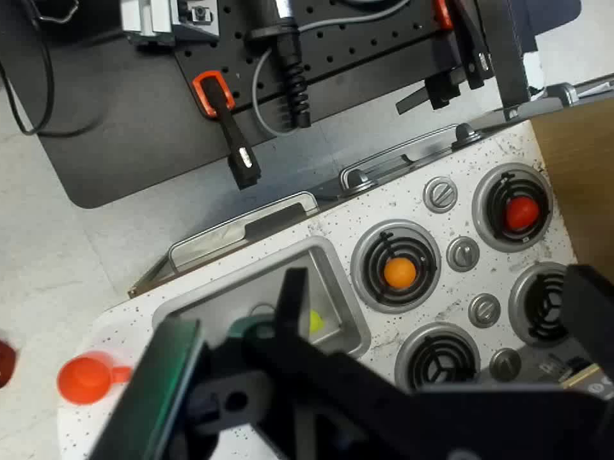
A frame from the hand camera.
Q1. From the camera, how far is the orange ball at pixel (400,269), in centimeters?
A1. 61.3

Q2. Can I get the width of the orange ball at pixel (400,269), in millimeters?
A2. 43

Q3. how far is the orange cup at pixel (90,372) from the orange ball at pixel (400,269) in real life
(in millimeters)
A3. 389

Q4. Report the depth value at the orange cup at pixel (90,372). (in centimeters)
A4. 54.5

